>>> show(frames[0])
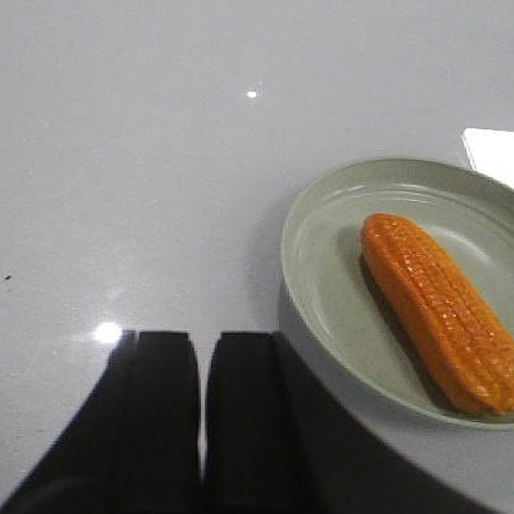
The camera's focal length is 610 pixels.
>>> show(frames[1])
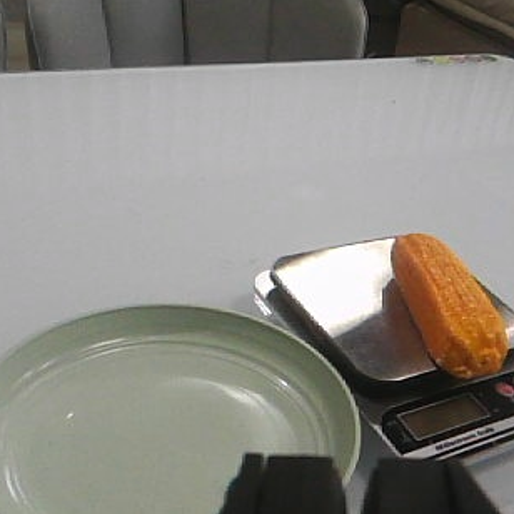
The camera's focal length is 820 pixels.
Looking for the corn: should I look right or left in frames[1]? right
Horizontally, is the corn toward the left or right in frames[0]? right
